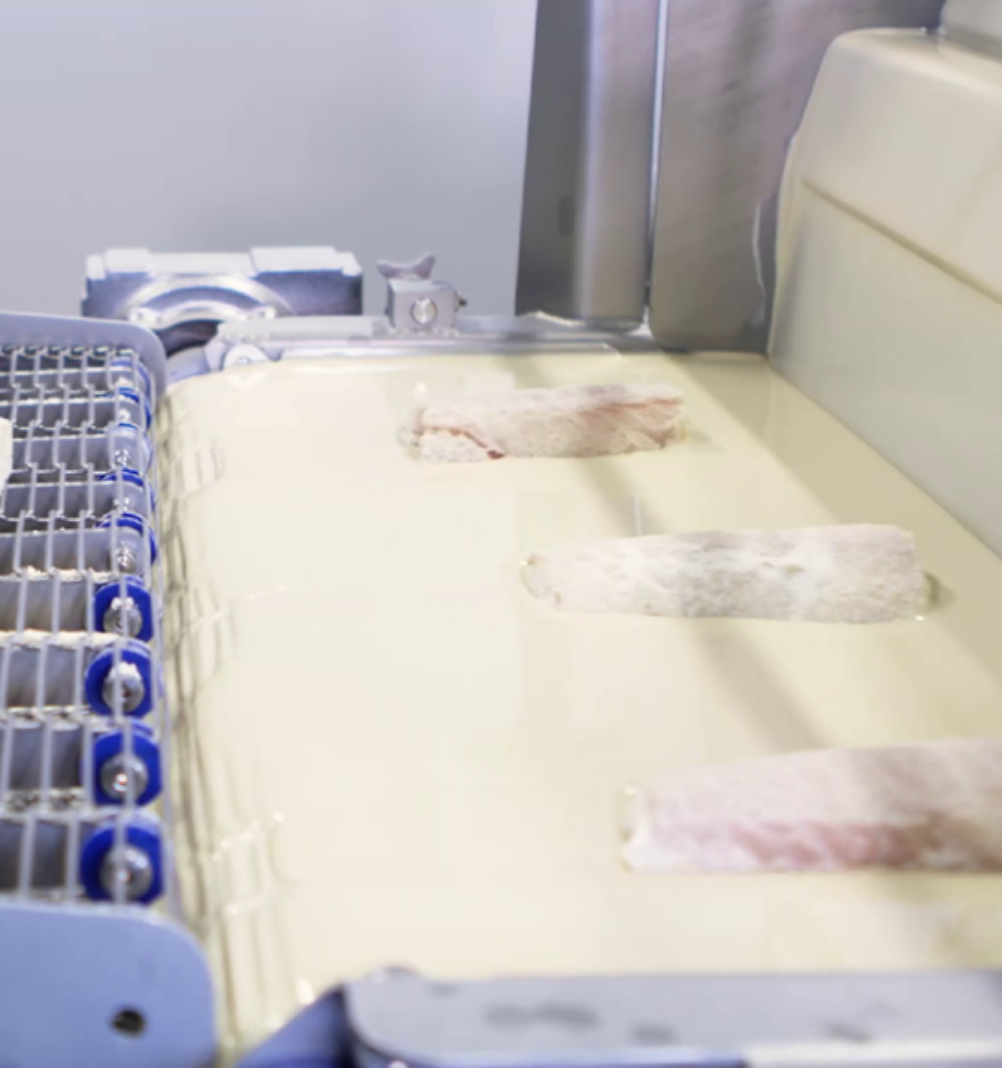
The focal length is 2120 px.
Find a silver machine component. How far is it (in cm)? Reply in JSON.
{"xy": [219, 287], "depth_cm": 111.4}
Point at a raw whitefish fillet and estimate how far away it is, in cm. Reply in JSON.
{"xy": [740, 575], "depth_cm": 79.5}
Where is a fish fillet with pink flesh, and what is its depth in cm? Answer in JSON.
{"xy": [544, 421], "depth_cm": 91.8}
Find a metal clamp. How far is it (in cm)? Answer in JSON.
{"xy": [419, 296], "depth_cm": 105.6}
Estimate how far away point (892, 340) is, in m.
0.934
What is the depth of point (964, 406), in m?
0.875
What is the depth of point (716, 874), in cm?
66.6
